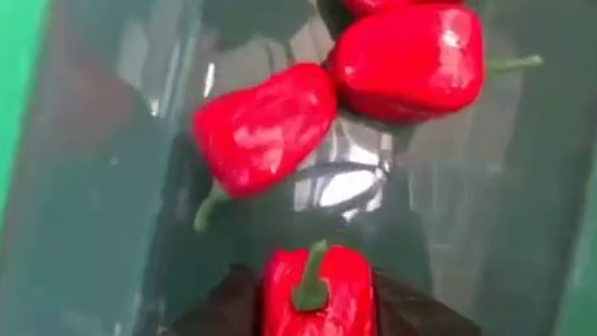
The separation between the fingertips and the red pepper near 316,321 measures 0.022 m.
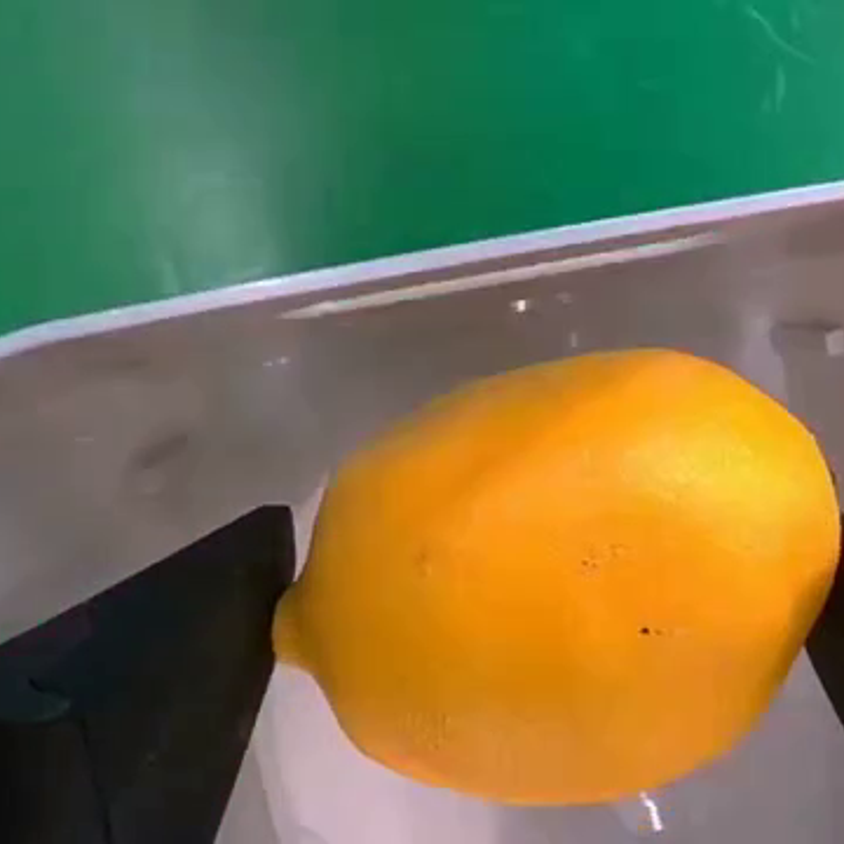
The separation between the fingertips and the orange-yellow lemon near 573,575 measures 0.028 m.
